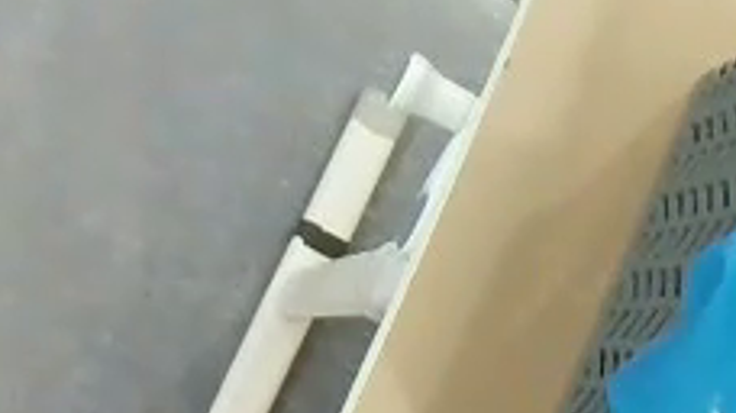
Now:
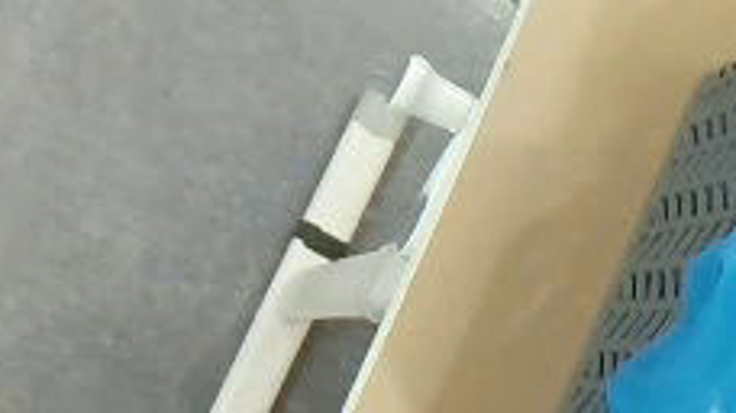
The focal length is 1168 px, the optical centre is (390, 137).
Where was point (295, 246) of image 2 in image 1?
[295, 245]
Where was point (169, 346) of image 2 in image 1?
[169, 345]
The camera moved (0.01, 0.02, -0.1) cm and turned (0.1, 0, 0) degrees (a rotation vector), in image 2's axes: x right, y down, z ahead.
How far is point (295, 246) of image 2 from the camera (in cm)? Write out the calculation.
Same point in image 1: (295, 245)
Lens distortion: small
Corrected for the turn = (295, 245) rotated by (-0.1, 0, 0) degrees = (295, 247)
Parallax in y = 247 - 246 = 1 px, too small to triangulate
Depth by eye: about 128.6 cm
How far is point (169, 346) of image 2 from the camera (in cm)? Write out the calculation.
Same point in image 1: (169, 345)
Lens distortion: small
Corrected for the turn = (169, 345) rotated by (-0.1, 0, 0) degrees = (169, 347)
Parallax in y = 347 - 346 = 1 px, too small to triangulate
Depth by eye: about 128.4 cm
